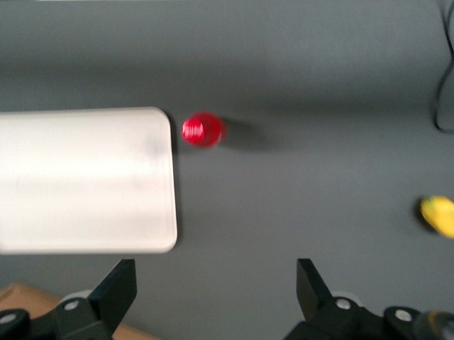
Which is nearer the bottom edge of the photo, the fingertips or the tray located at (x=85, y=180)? The fingertips.
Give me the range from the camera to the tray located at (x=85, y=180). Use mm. About 503 millimetres.
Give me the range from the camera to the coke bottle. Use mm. About 325 millimetres.
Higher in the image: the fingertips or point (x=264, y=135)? Point (x=264, y=135).
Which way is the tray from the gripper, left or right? Left.
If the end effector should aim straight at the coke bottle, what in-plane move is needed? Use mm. Left: 23 millimetres, up: 78 millimetres.
